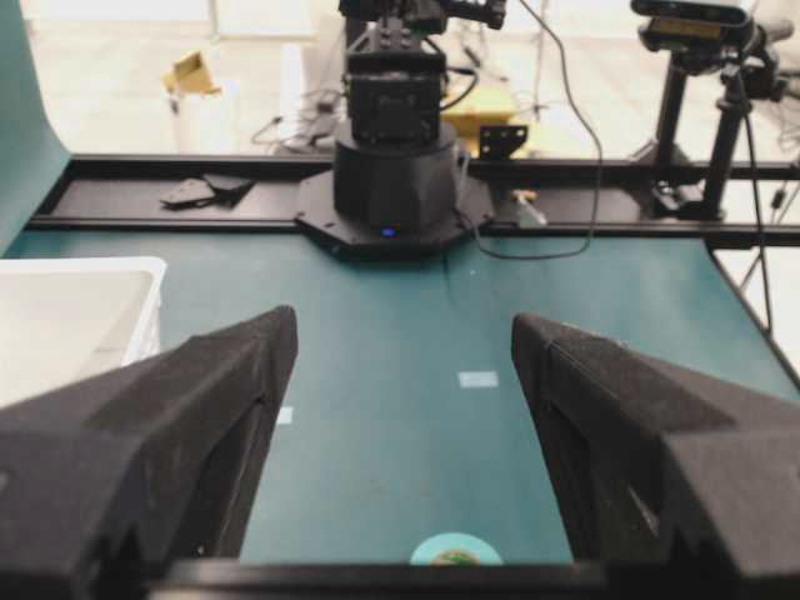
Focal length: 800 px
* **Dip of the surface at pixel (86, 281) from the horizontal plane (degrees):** 87
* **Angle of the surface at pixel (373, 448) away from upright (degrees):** 90
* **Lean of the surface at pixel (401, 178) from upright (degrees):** 4
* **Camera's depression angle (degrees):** 33
